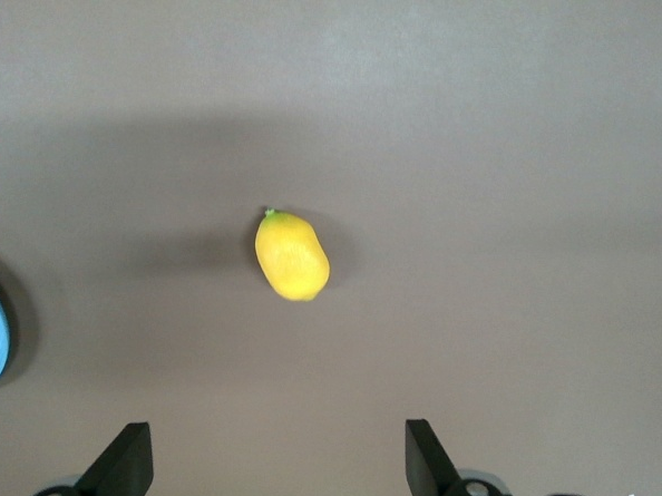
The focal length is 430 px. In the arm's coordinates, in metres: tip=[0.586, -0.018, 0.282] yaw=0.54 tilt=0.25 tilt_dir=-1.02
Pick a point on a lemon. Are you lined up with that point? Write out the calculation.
Lemon: at (294, 262)
Going straight down, the gripper lands at: (291, 243)
Error right in the image ~ 0.003 m
Error up in the image ~ -0.017 m
Image right, in the arm's axes = (cos(yaw), sin(yaw)) = (cos(0.54), sin(0.54)) = (0.858, 0.514)
Image up, in the arm's axes = (-sin(yaw), cos(yaw)) = (-0.514, 0.858)
Move = error right * image right + error up * image up = 0.003 * (0.858, 0.514) + (-0.017) * (-0.514, 0.858) = (0.011, -0.013) m
Goal = tip + move = (0.586, -0.018) + (0.011, -0.013) = (0.597, -0.031) m
Length of the move = sqrt(0.011**2 + (-0.013)**2) = 0.017 m
Lined up (within 0.02 m)? 0.017 < 0.02, so yes
